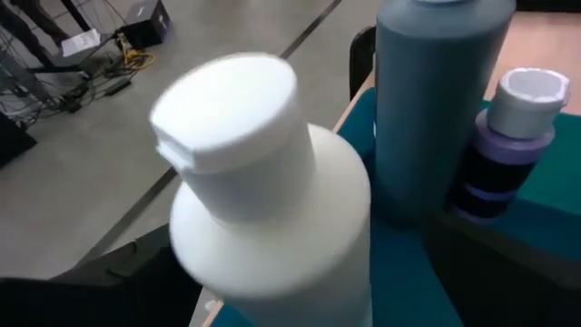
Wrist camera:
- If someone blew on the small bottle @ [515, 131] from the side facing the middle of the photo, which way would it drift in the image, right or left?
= right
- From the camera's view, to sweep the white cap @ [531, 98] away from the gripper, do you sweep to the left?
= no
